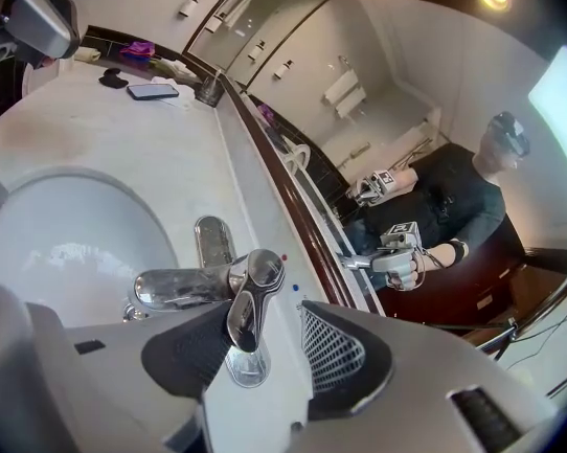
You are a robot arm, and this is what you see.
How far is pixel <373, 224> from where the picture was taken?

765 millimetres

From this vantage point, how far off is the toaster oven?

not in view

